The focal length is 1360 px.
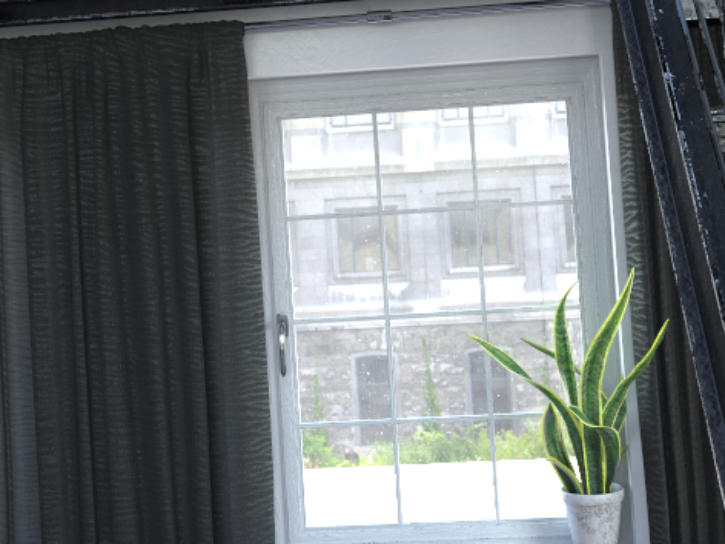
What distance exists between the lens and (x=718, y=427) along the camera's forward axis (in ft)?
4.73

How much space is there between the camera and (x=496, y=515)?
453 centimetres

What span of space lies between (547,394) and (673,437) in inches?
15.6

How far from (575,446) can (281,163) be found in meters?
1.31

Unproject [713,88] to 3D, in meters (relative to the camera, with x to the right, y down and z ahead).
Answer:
(1.08, -0.56, 4.17)

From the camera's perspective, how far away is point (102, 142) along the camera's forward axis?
14.1ft

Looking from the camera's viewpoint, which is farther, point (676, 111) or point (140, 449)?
point (140, 449)

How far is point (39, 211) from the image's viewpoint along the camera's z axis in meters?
4.34

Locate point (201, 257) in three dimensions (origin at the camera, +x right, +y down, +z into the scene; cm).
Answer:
(-51, -5, 436)

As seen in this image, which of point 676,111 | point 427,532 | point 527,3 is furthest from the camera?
point 427,532

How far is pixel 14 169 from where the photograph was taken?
436cm

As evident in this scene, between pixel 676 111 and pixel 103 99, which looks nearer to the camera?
pixel 676 111

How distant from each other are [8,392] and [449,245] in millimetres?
1493

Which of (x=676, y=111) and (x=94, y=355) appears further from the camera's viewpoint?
(x=94, y=355)

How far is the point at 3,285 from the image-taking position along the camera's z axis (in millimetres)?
4352

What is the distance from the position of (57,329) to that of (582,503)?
174 centimetres

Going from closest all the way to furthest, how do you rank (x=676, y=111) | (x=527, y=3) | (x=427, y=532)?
(x=676, y=111)
(x=527, y=3)
(x=427, y=532)

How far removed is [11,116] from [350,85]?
3.64 feet

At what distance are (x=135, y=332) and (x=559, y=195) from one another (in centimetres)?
144

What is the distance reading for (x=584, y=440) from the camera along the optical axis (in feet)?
14.1

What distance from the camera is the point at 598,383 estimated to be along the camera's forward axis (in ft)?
13.8

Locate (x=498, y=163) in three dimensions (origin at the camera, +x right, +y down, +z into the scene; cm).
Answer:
(45, -36, 448)

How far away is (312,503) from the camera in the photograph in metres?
4.60
